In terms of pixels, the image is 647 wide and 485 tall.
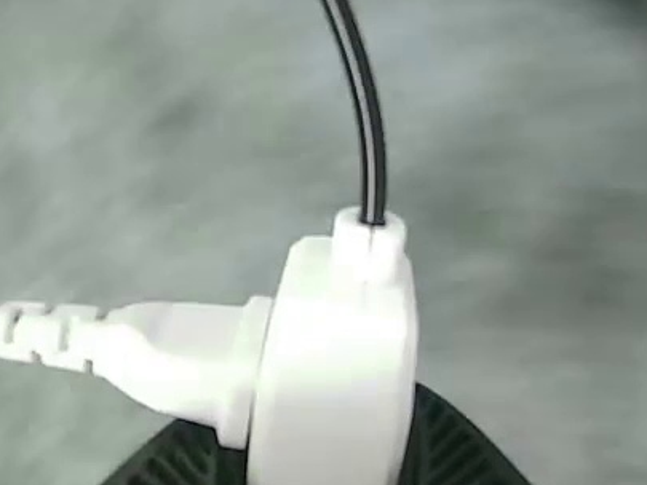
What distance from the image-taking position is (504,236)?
0.172 metres

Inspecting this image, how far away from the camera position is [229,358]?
0.113m

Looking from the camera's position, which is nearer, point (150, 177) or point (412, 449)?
point (412, 449)

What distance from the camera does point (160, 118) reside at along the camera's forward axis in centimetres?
16.9

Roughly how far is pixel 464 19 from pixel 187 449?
0.110 m

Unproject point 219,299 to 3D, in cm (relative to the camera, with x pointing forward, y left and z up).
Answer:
(17.8, 2.5, -1.4)

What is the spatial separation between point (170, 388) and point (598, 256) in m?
0.109

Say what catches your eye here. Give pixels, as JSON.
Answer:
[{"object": "round white socket", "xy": [328, 370]}]

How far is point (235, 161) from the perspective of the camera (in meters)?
0.171

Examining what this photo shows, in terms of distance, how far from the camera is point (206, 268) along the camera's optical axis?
0.579 feet

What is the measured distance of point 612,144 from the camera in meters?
0.167

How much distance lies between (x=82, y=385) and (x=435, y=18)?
12.2cm

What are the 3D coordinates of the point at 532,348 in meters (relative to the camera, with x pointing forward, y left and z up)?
(0.177, -0.052, -0.026)

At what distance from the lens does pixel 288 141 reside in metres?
0.169

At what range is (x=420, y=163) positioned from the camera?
169mm

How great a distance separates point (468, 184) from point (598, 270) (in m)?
0.038
